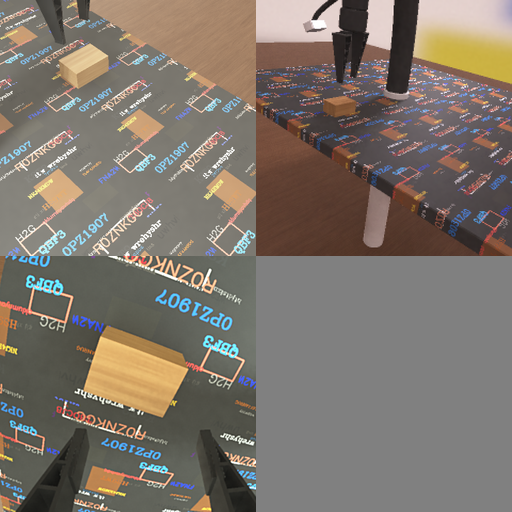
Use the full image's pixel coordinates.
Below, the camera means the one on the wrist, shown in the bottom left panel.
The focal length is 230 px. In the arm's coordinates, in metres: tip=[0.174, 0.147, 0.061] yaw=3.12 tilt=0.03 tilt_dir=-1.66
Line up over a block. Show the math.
Block: pixel (135, 372)
Going straight down, the gripper lands at: (143, 391)
Offset right in the image ≈ -0.006 m
Offset up in the image ≈ 0.018 m
Image right, in the arm's axes = (cos(yaw), sin(yaw)) = (cos(3.12), sin(3.12)) = (-1.000, 0.022)
Image up, in the arm's axes = (-sin(yaw), cos(yaw)) = (-0.022, -1.000)
Move = offset right * image right + offset up * image up = -0.006 * (-1.000, 0.022) + 0.018 * (-0.022, -1.000) = (0.006, -0.018) m
Target = tip + move = (0.174, 0.147) + (0.006, -0.018) = (0.180, 0.129) m
Distance to move = sqrt(0.006^2 + (-0.018)^2) = 0.019 m
Lined up to begin with (within 0.02 m)? 0.019 < 0.02, so yes
